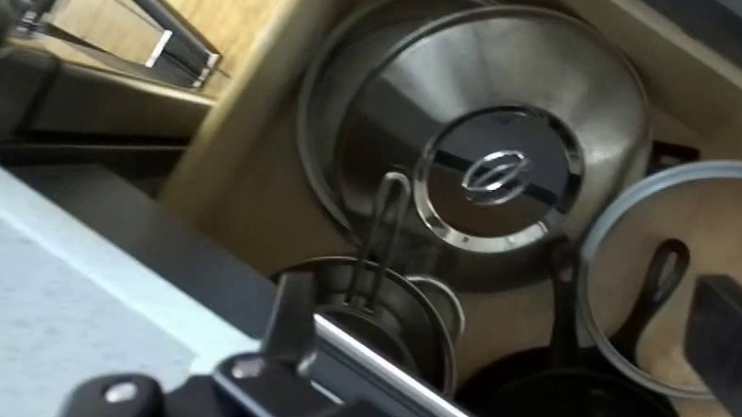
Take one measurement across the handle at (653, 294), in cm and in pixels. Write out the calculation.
True span ~ 13.2 cm
Edge pixels: (623, 355), (681, 241)
Span in pixels = sqrt((681 - 623)**2 + (355 - 241)**2) = 128 px
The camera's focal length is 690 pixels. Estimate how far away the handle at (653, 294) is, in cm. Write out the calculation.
Depth = focal length * true span / span in pixels = 690 * 13.2 / 128 = 71.2 cm
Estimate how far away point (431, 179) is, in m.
0.636
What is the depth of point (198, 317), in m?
0.293
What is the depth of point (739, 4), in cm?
44.5
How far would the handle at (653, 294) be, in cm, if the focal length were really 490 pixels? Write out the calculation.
Depth = focal length * true span / span in pixels = 490 * 13.2 / 128 = 50.5 cm
